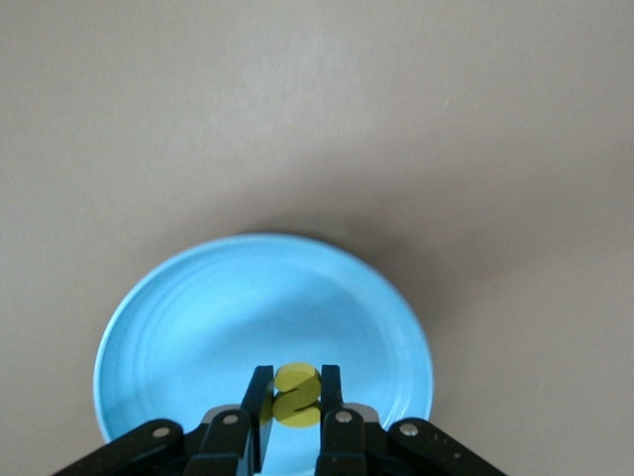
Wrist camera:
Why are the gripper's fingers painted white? They're black, not white.
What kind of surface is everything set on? A plain, smooth greyish-beige surface.
Please report the distance between the lens and the spot at (236,343). (Unit: centimeters) Reply in plain English. About 23.8 cm from the camera.
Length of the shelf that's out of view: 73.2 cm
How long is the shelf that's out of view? The shelf is 73.2 cm long.
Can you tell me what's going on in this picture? A black gripper is holding a small yellow-green S-shaped piece over a round blue plate on a plain greyish-beige surface.
How far from the camera would you say the blue plate seen at (179,328) is in centimeters? Reply in plain English. Close to 23.3 cm.
